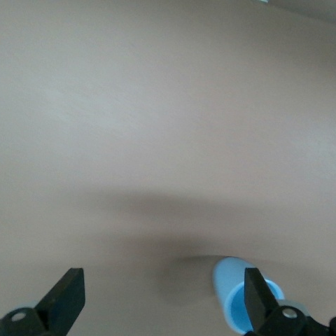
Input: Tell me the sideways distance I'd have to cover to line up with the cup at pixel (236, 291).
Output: 0.076 meters right
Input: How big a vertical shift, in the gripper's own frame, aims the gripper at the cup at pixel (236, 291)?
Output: 0.100 meters down
